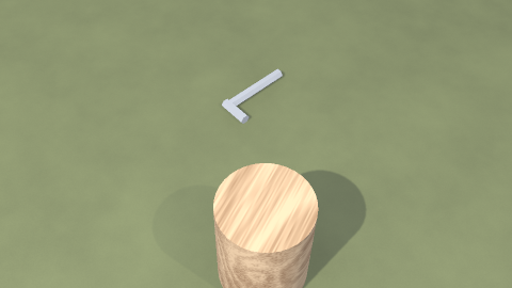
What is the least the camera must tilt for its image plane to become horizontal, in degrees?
38°
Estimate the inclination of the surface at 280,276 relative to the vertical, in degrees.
0°
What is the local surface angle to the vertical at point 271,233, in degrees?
90°
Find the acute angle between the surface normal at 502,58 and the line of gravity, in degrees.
0°
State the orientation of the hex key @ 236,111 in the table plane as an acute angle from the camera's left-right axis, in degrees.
42°
